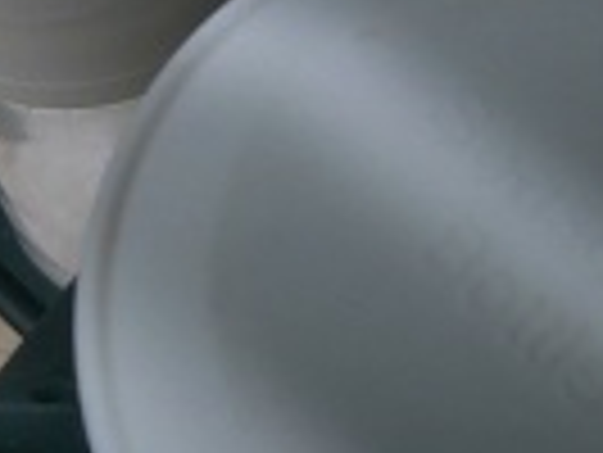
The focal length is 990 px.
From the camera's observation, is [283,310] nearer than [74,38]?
Yes

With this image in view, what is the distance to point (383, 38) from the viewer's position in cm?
7.8

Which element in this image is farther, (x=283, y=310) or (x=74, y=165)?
(x=74, y=165)

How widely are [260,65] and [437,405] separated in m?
0.030

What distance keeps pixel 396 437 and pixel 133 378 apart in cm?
1.9

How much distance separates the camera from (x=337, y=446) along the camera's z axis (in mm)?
68

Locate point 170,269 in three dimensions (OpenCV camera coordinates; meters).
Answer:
(-0.009, 0.003, 0.074)

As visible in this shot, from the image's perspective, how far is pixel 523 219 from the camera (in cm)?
7.2

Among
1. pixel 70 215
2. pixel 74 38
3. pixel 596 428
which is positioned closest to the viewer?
pixel 596 428

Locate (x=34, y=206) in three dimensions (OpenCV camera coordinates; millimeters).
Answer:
(-51, -4, 197)

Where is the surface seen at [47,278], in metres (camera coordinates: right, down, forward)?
(-0.060, 0.012, 0.243)

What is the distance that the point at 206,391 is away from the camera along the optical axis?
0.070 metres

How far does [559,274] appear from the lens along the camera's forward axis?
0.071 m

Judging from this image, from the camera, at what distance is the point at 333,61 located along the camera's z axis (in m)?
0.078

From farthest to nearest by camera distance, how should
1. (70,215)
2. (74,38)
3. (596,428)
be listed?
1. (70,215)
2. (74,38)
3. (596,428)

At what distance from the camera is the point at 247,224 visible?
7.5 centimetres

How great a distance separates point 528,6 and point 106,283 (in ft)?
0.129

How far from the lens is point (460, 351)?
0.070 m

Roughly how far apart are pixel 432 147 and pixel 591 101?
13 millimetres

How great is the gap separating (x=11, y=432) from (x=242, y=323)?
0.070ft

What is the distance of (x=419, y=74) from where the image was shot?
7.7 cm

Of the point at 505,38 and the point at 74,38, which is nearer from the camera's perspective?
the point at 505,38
